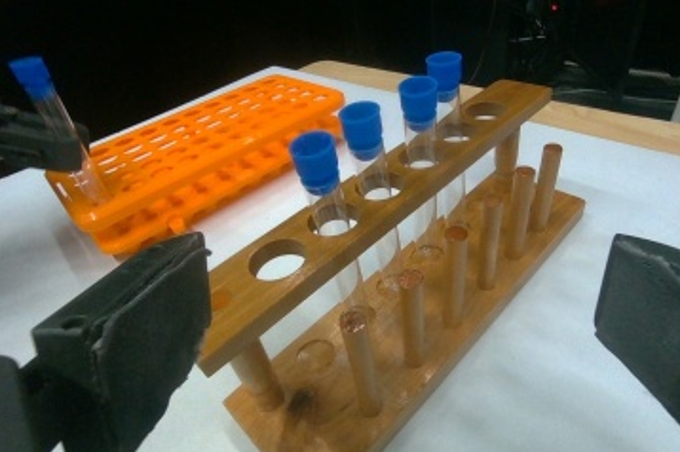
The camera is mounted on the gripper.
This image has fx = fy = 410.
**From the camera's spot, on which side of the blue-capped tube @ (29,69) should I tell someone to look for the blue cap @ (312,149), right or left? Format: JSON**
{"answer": "right"}

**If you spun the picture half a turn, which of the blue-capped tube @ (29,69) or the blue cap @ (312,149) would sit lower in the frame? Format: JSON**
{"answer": "the blue-capped tube"}

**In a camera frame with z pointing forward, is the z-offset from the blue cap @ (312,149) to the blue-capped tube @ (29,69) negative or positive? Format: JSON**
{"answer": "positive"}

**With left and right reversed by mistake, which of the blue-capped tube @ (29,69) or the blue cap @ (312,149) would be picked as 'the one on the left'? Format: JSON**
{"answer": "the blue cap"}

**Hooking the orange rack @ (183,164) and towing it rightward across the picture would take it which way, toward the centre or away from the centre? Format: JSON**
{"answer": "toward the centre"}

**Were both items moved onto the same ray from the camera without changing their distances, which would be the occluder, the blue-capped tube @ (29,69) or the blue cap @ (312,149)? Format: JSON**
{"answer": "the blue cap"}

